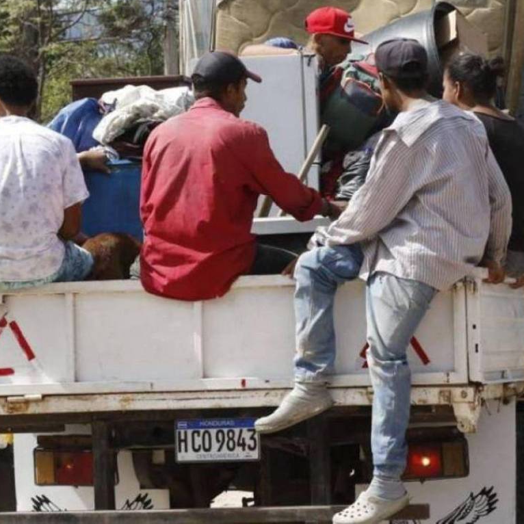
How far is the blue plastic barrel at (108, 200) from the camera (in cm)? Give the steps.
Opposite edges: (115, 160), (115, 233)
Real span ≈ 30.7 cm
Span in the image = 233 - 160 = 73 px
Focal length ≈ 3040 px
Depth = focal length × real span / span in the image = 3040 × 30.7 / 73 = 1278.5 cm
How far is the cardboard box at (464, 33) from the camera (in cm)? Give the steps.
Opposite edges: (440, 19), (487, 55)
Real span ≈ 27.7 cm
Span in the image = √((487 - 440)² + (55 - 19)²) = 59 px
Depth = focal length × real span / span in the image = 3040 × 27.7 / 59 = 1427.3 cm
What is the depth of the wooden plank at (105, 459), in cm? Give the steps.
Opposite edges: (102, 420), (106, 510)
Real span ≈ 33.6 cm
Span in the image = √((106 - 102)² + (510 - 420)²) = 90 px
Depth = focal length × real span / span in the image = 3040 × 33.6 / 90 = 1134.9 cm
